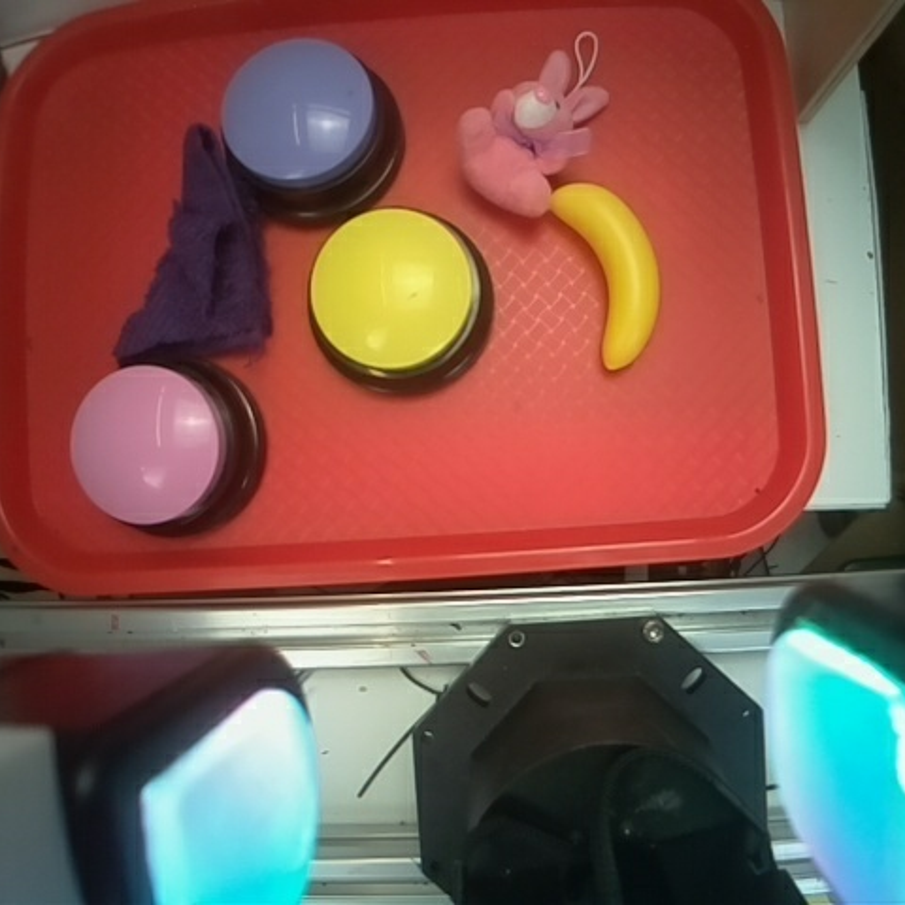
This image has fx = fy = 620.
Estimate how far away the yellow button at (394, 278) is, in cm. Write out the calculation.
Actual size ≈ 7.4 cm
Edge pixels: (394, 210), (394, 370)
Apparent size = 370 - 210 = 160 px
Distance from the camera = focal length × actual size / apparent size = 620 × 7.4 / 160 = 28.7 cm
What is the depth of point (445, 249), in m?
0.283
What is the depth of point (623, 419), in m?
0.315
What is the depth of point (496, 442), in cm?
31.3
